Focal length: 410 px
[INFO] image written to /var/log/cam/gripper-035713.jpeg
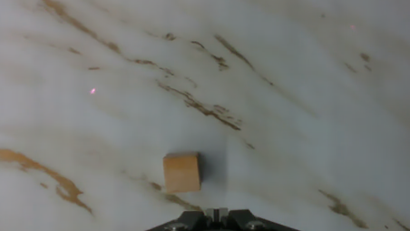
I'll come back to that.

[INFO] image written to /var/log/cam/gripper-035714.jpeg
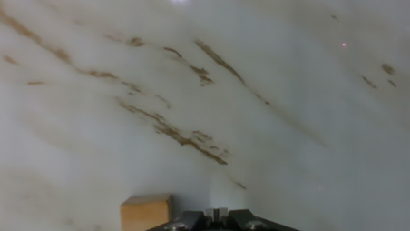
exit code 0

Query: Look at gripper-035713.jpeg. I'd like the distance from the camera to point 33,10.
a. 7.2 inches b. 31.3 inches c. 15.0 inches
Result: c
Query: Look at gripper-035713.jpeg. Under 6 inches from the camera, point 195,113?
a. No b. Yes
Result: a
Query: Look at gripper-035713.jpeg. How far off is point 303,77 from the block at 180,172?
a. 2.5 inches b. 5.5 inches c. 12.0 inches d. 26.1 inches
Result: b
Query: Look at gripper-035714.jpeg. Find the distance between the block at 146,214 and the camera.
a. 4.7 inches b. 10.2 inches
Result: b
